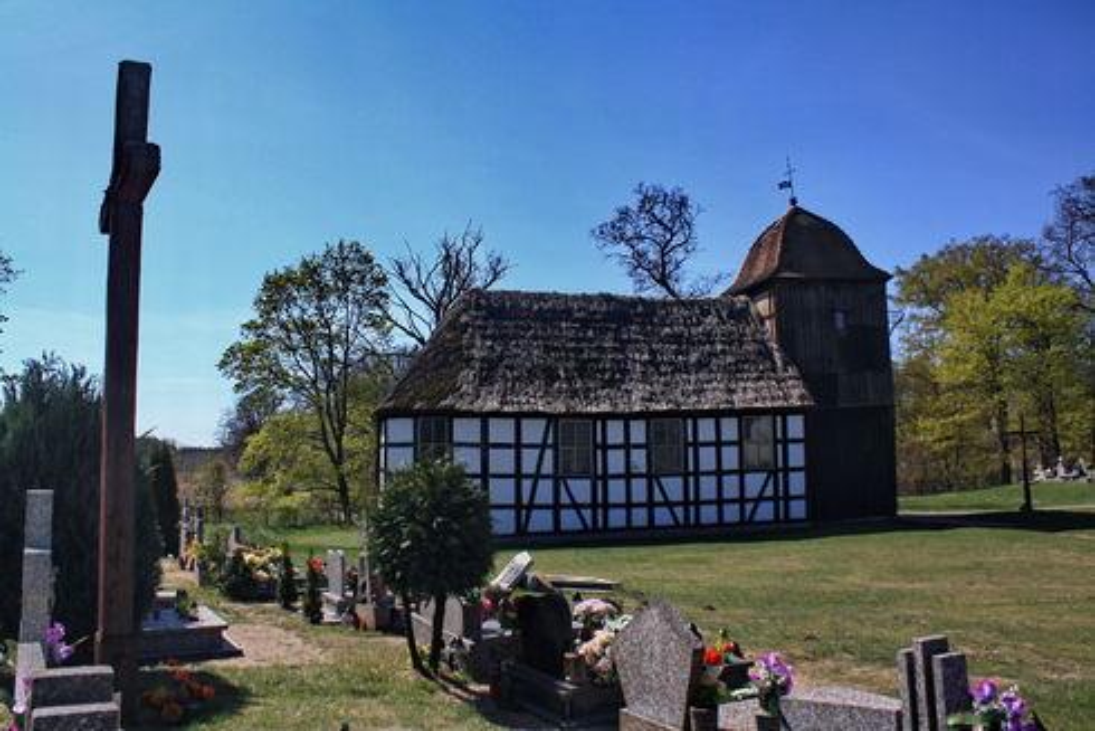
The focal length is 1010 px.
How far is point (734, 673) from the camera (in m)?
9.266
